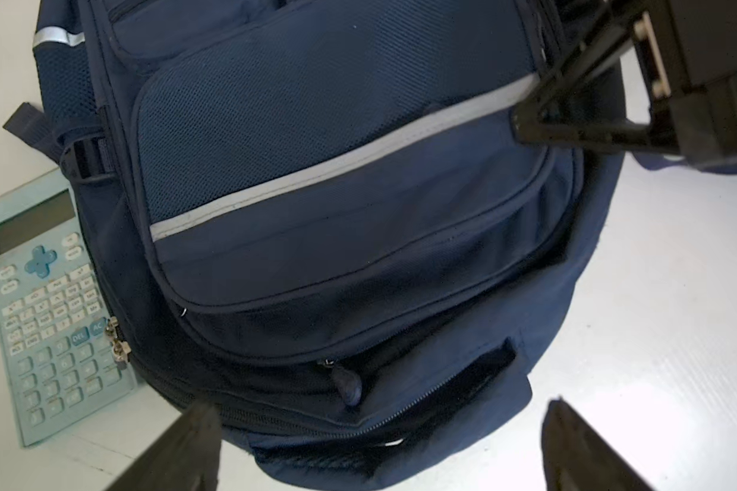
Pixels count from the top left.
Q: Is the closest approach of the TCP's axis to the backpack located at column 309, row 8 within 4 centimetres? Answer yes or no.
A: No.
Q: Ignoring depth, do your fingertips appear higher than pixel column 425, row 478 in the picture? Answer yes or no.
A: Yes.
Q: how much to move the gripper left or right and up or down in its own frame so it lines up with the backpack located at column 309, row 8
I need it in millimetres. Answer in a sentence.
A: The alignment correction needed for the backpack located at column 309, row 8 in gripper coordinates is 39 millimetres left and 75 millimetres up.
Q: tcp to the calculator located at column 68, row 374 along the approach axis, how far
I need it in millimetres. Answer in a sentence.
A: The approach-axis offset between the TCP and the calculator located at column 68, row 374 is 125 millimetres.
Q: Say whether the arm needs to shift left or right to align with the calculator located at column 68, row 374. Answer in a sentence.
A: With respect to the fingers, the calculator located at column 68, row 374 is located on the left.
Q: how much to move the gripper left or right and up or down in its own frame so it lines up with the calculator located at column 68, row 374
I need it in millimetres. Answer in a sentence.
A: To line the gripper up with the calculator located at column 68, row 374 in its own frame, it should move 210 millimetres left and 133 millimetres down.
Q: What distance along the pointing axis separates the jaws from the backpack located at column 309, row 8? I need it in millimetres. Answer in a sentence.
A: Along the gripper's pointing direction, the backpack located at column 309, row 8 lies ahead of the fingertips by 175 millimetres.
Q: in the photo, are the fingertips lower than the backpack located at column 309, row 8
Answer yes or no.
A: Yes.
